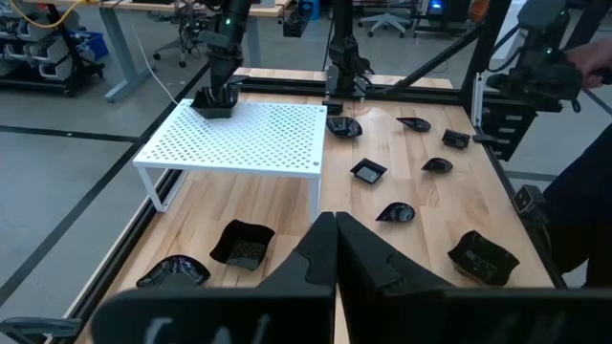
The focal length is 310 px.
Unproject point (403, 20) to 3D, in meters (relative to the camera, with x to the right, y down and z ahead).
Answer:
(1.197, -1.959, 3.900)

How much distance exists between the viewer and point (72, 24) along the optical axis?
2.784m

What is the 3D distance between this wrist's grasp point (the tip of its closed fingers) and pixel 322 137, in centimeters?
48.1

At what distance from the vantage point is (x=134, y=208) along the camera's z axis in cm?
171.8

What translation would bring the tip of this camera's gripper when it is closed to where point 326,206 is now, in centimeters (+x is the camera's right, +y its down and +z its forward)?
(2.6, 4.6, 52.5)

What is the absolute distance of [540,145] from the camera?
7.419 feet

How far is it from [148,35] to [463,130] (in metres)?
3.787

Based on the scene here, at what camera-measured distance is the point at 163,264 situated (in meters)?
0.490

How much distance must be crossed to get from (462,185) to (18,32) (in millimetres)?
3328

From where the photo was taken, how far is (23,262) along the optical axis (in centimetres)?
145.5

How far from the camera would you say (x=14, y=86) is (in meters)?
2.665

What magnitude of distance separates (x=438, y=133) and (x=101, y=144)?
223.6 cm

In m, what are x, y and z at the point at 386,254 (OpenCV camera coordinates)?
(0.018, 0.019, 0.073)

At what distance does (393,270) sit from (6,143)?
299.0 cm

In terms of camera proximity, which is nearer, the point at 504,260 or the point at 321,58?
the point at 504,260

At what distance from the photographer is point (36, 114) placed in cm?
244.1

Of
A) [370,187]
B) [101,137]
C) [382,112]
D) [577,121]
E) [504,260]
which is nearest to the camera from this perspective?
[504,260]

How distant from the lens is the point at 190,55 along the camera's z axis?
327.3 centimetres

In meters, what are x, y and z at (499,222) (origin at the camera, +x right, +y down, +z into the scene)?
(0.379, 0.094, 0.609)

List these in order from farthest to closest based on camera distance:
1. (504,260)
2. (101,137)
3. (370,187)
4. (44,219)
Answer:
(101,137), (44,219), (370,187), (504,260)

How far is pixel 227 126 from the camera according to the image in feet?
1.989

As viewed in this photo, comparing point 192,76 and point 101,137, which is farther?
point 192,76

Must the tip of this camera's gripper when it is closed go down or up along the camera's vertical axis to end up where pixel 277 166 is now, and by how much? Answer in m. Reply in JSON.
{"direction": "up", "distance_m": 0.033}

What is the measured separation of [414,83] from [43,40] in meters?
2.993

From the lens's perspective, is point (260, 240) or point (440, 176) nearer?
point (260, 240)

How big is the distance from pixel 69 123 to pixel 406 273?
2966mm

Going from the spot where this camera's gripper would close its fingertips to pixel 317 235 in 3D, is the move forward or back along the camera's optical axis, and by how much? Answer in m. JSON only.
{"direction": "back", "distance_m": 0.025}
